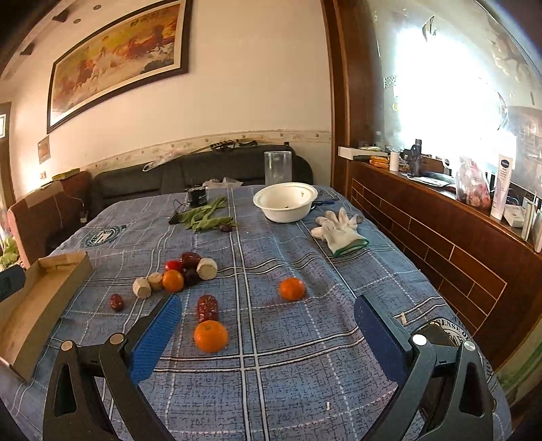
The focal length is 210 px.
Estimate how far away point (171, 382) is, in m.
0.150
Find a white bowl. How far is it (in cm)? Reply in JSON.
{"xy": [283, 210], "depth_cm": 42.6}
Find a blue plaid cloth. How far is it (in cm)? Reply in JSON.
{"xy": [298, 371], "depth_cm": 16.7}
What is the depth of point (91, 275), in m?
0.296
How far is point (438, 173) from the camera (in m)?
0.571
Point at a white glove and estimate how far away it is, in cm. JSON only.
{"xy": [341, 236], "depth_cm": 36.2}
